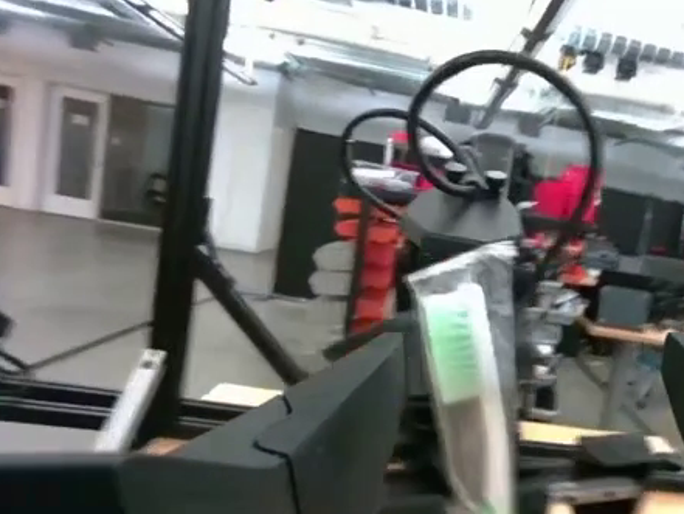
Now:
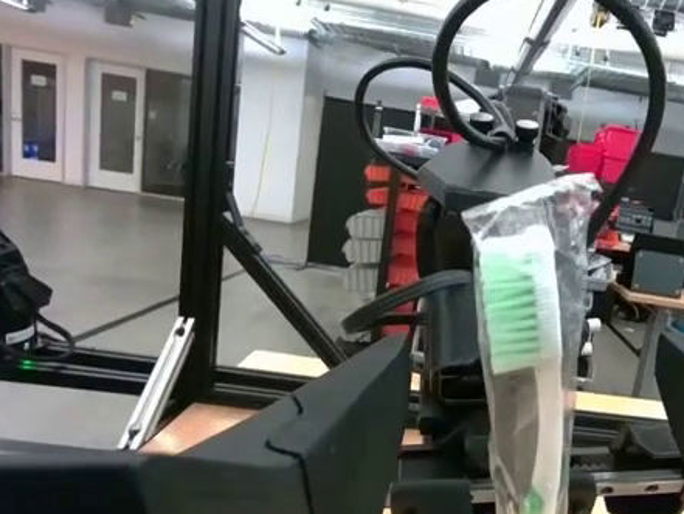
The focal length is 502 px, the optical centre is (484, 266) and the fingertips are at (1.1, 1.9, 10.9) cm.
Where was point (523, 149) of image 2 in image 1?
[492, 197]
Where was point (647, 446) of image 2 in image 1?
[599, 456]
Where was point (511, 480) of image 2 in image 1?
[468, 495]
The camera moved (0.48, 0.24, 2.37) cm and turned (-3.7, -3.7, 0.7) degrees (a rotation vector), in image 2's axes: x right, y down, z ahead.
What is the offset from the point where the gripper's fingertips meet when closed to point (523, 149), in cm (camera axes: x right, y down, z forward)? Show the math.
Match in image 1: (492, 197)
Lens distortion: small
Without the rotation = (492, 197) rotated by (3.7, 3.7, -0.7) degrees = (524, 163)
Parallax in y = 163 - 149 = 14 px
Pixels from centre = 163 - 266 = -103 px
Depth = (focal length * move down - pixels from centre * move ahead) / parallax = (502 * 0.24 - (-103) * 2.37) / 14 = (120.48 - (-244.11)) / 14 = 364.59 / 14 = 26.0 cm
Right of the camera = (x - centre x) * depth / focal length = (523 - 484) * 26.0 / 502 = 2.0 cm
Down from the camera = (y - centre y) * depth / focal length = (149 - 266) * 26.0 / 502 = -6.1 cm
From the fingertips = (right, down, depth) - fingertips = (2.0, -6.1, 26.0) - (1.1, 1.9, 10.9) = (0.9, -8.0, 15.1) cm
Is that point where the fingertips would close? no
